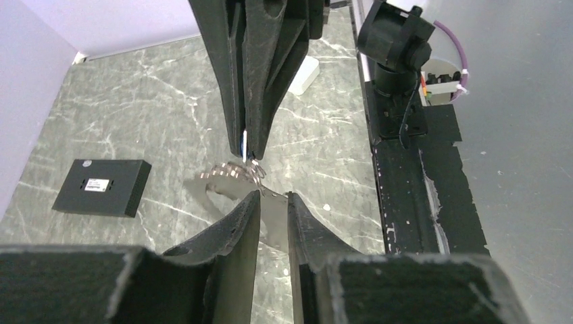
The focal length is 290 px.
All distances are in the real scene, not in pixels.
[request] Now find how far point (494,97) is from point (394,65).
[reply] My estimate is 19.0 centimeters.
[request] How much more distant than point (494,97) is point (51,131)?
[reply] Around 21.0 centimeters, I think.
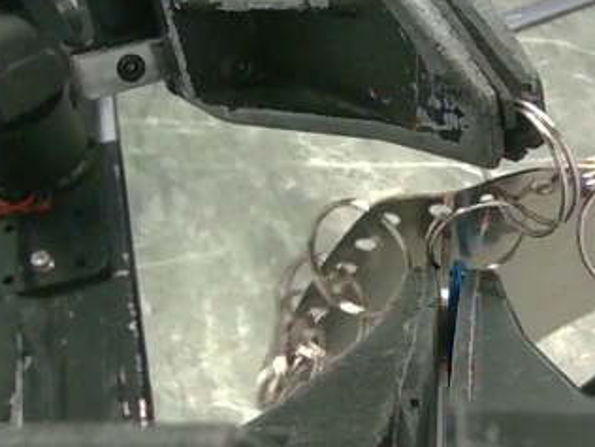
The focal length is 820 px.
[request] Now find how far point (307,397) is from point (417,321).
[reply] My estimate is 2.8 centimeters.
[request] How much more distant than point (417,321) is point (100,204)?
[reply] Around 44.5 centimeters, I think.
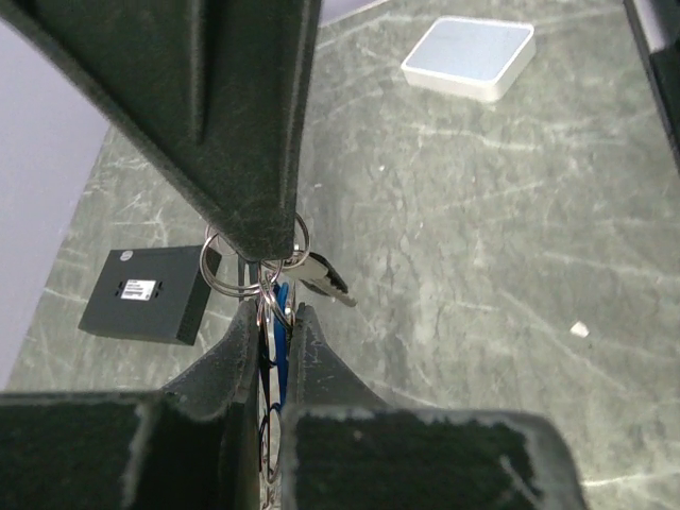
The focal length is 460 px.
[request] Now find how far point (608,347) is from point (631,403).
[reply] My estimate is 3.3 centimeters.
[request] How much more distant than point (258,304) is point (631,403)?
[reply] Around 14.0 centimeters, I think.
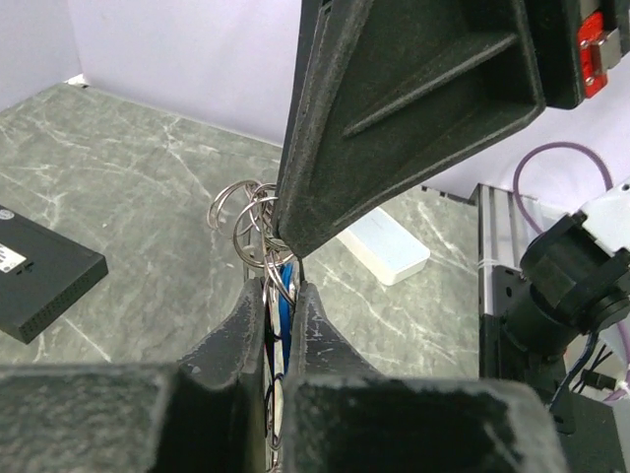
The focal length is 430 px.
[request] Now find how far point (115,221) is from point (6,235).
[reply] My estimate is 10.8 centimeters.
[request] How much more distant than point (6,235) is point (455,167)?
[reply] Around 26.6 centimeters, I think.
